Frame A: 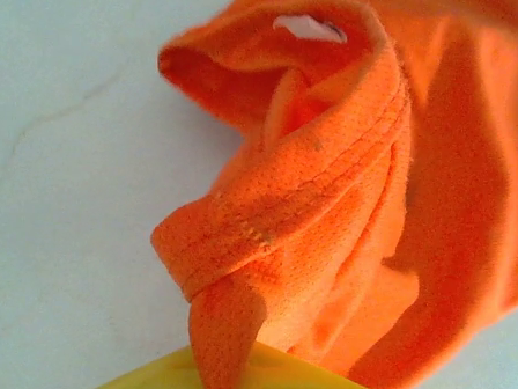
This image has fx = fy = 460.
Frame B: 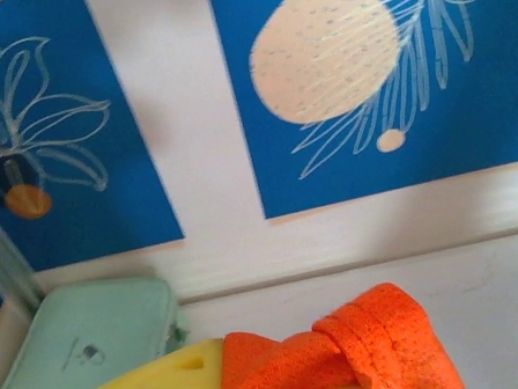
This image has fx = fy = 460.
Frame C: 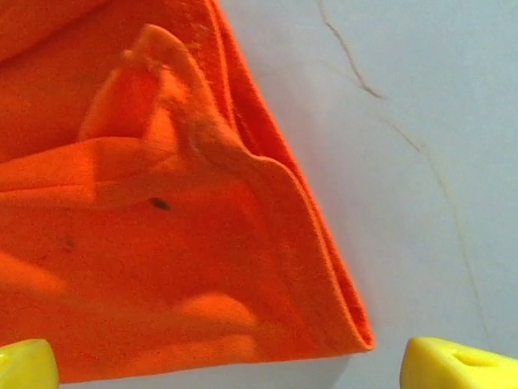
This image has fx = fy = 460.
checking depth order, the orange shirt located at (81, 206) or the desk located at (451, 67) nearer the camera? the desk
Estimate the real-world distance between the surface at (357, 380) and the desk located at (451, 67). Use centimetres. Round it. around 11 cm
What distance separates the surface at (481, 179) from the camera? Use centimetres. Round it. around 14 cm
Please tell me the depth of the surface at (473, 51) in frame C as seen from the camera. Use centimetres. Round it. around 13 cm
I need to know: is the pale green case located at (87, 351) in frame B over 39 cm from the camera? yes
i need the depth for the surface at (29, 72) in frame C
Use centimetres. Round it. around 16 cm
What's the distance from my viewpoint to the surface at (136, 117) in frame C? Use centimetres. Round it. around 15 cm
